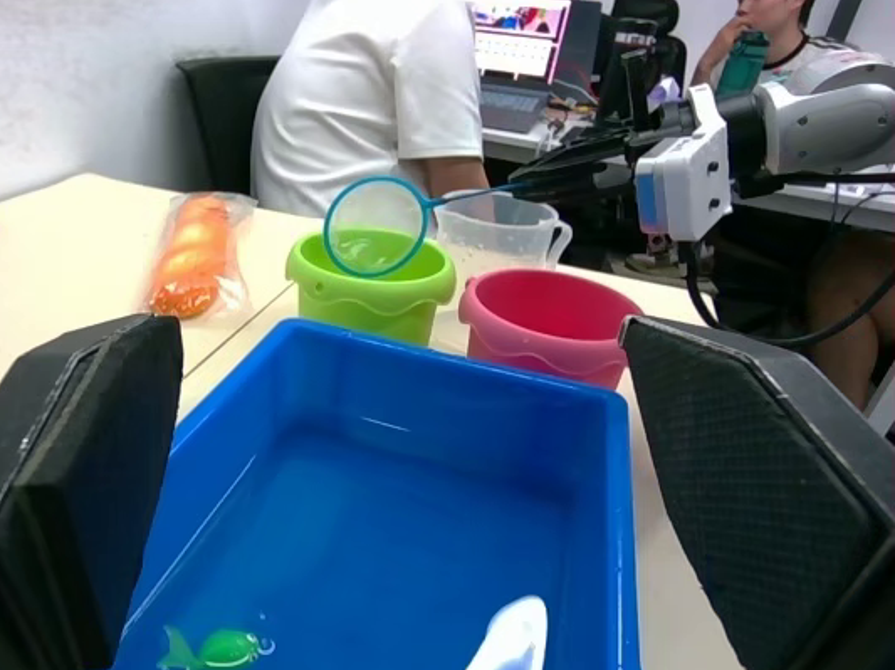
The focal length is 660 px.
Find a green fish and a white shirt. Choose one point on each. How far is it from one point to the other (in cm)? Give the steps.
Green fish: pixel (229, 650), depth: about 25.9 cm
White shirt: pixel (375, 88), depth: about 97.1 cm
Difference across the image: about 52.5 cm
Depth difference = 97.1 - 25.9 = 71.2 cm
Total distance = sqrt(difference across the image^2 + depth difference^2) = sqrt(52.5^2 + 71.2^2) = 88.5 cm
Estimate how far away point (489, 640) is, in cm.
27.6
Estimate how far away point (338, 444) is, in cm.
38.7
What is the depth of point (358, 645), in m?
0.269
